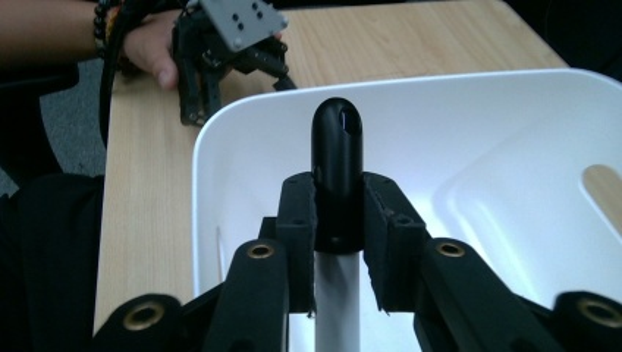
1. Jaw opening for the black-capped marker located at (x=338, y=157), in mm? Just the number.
16
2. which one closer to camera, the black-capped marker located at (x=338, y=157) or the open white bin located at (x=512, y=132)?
black-capped marker
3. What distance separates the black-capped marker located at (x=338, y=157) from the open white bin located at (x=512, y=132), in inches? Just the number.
8.1
